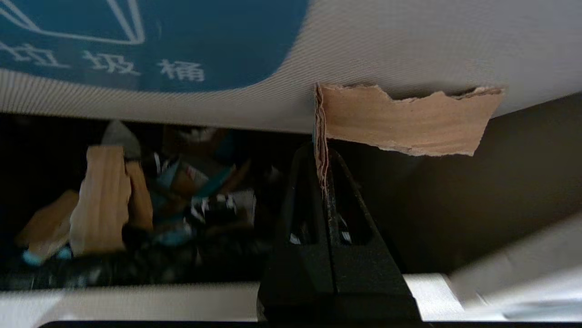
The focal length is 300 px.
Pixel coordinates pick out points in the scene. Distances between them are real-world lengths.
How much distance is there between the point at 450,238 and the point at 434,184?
4.4 centimetres

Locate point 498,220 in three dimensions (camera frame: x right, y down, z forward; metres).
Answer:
(0.126, 0.033, 0.179)

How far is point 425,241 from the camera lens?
23.7 cm

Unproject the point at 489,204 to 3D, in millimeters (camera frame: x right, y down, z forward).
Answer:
(125, 24, 186)

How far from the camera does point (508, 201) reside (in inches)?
6.88

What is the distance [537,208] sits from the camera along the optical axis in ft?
0.520

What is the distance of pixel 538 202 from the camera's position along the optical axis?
0.158 m

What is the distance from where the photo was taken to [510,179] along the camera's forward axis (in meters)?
0.175

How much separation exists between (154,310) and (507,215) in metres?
0.193

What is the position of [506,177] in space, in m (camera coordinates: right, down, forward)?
(0.129, 0.007, 0.177)

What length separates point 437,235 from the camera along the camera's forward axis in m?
0.226

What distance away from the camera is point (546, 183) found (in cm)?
15.6

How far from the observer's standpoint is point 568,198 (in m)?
0.146

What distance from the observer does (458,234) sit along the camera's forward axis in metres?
0.207
